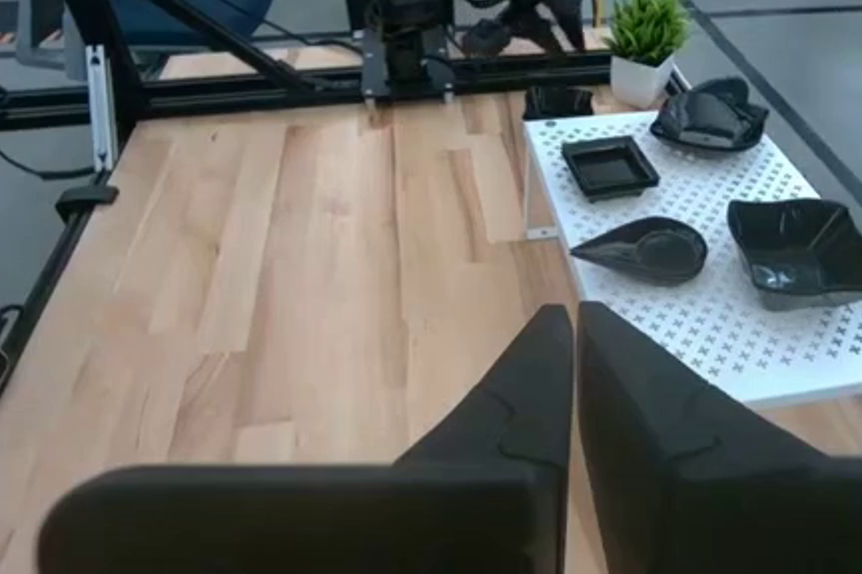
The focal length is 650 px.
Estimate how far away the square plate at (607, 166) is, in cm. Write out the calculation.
True size ~ 6.3 cm
Edges: (572, 173), (647, 160)
Size in the image = sqrt((647 - 572)**2 + (173 - 160)**2) = 76 px
Distance from the camera = focal length * true size / size in the image = 650 * 6.3 / 76 = 53.9 cm
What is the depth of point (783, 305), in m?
0.421
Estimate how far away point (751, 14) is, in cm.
323.4
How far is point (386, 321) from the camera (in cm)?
59.7
